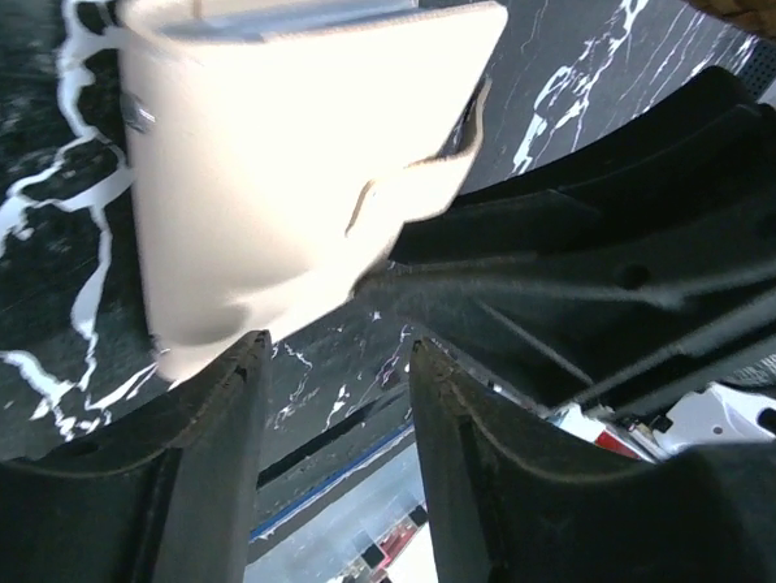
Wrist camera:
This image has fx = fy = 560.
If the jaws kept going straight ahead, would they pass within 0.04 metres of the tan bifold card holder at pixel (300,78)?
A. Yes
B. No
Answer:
B
